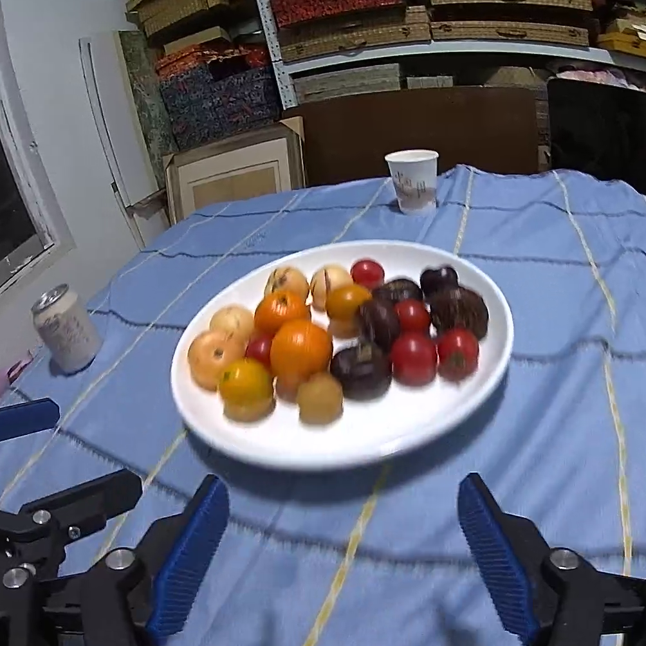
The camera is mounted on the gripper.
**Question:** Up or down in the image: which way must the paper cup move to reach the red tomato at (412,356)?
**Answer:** Down

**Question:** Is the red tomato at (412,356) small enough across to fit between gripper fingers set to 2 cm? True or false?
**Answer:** False

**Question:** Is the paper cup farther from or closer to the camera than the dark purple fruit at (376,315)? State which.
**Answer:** Farther

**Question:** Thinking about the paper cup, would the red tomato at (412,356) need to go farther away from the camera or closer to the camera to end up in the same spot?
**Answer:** Farther

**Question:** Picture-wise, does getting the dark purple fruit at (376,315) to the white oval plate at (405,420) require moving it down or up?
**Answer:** Down

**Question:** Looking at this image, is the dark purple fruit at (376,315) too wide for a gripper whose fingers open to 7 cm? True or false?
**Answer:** False

